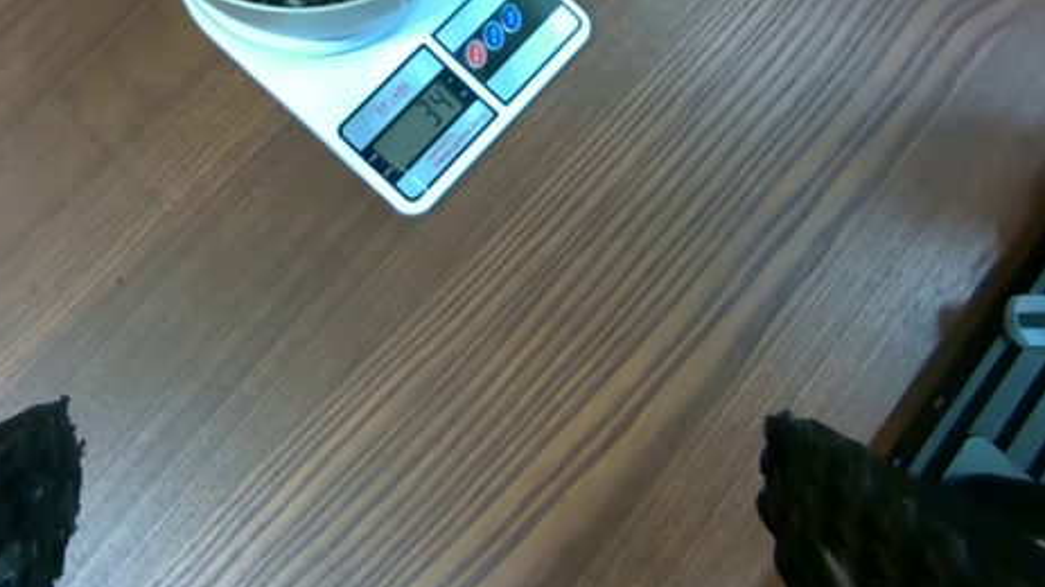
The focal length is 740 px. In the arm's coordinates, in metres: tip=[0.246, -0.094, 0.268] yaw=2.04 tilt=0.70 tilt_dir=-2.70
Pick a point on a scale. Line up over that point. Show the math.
Scale: at (438, 100)
Going straight down, the gripper lands at: (422, 390)
Offset right in the image ≈ 0.007 m
Offset up in the image ≈ 0.147 m
Image right, in the arm's axes = (cos(yaw), sin(yaw)) = (cos(2.04), sin(2.04)) = (-0.452, 0.892)
Image up, in the arm's axes = (-sin(yaw), cos(yaw)) = (-0.892, -0.452)
Move = offset right × image right + offset up × image up = 0.007 × (-0.452, 0.892) + 0.147 × (-0.892, -0.452) = (-0.134, -0.060) m
Goal = tip + move = (0.246, -0.094) + (-0.134, -0.060) = (0.112, -0.154) m
Distance to move = √((-0.134)² + (-0.060)²) = 0.147 m
Lined up already (within 0.02 m)? 0.147 ≥ 0.02, so no
